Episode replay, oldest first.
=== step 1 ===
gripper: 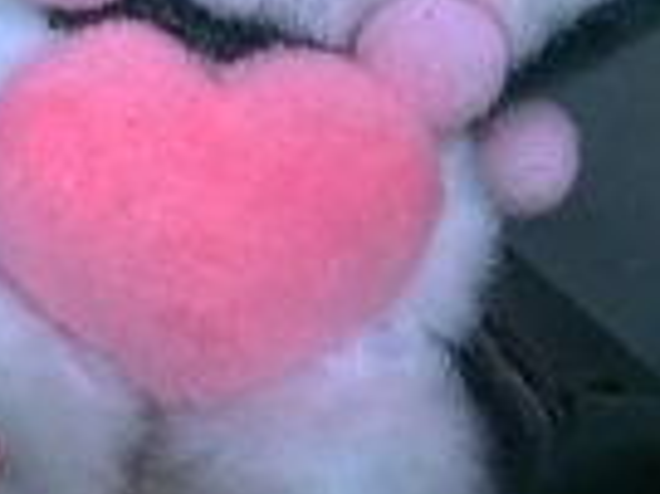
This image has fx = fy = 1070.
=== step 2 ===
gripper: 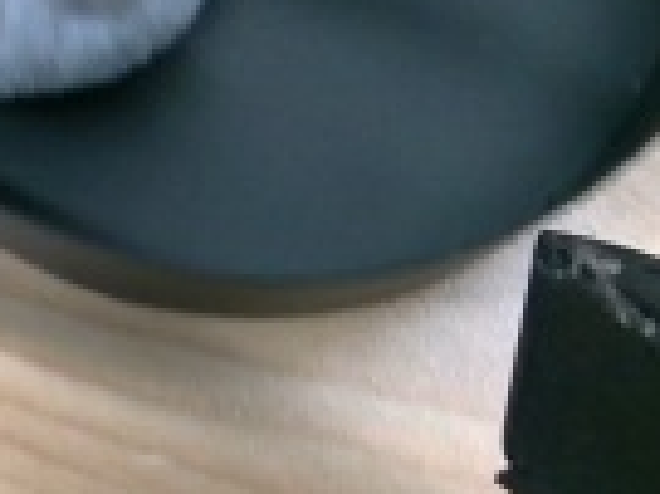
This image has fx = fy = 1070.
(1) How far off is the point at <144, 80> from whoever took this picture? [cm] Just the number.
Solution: 17.7
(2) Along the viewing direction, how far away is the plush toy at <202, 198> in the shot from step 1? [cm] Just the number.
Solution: 6.4
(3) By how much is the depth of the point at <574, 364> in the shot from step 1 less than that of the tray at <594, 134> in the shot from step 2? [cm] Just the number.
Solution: 10.7
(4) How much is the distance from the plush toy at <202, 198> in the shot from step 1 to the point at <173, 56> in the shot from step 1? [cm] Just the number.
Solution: 1.0
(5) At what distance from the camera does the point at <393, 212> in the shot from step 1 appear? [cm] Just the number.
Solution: 6.9
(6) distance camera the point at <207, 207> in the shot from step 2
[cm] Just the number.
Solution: 17.4
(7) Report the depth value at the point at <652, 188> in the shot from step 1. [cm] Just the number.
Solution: 14.8
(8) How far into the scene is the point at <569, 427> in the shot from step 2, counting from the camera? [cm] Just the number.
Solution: 10.2
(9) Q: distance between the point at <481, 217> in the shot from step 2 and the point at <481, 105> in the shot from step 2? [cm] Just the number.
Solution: 1.9
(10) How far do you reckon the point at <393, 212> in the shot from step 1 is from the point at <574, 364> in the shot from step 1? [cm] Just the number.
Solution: 2.0
